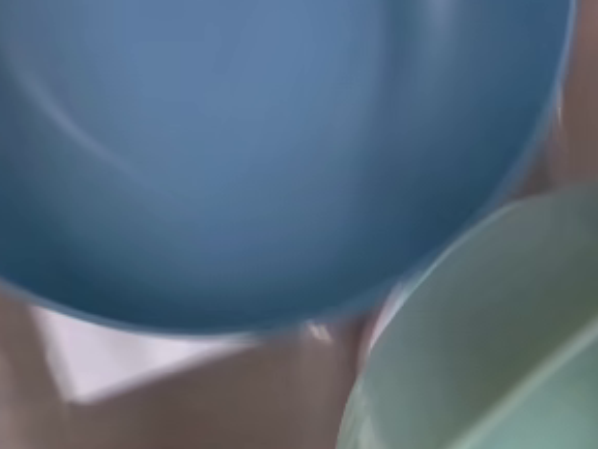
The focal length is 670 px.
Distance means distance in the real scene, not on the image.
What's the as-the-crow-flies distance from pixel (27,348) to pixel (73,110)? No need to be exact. 3 in
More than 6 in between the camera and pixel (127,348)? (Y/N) Y
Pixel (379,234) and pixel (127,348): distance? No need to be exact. 4 in
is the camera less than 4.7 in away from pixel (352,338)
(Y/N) N
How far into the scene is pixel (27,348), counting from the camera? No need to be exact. 9 in
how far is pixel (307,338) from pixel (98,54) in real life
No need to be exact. 5 in
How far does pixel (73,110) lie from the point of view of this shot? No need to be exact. 9 in
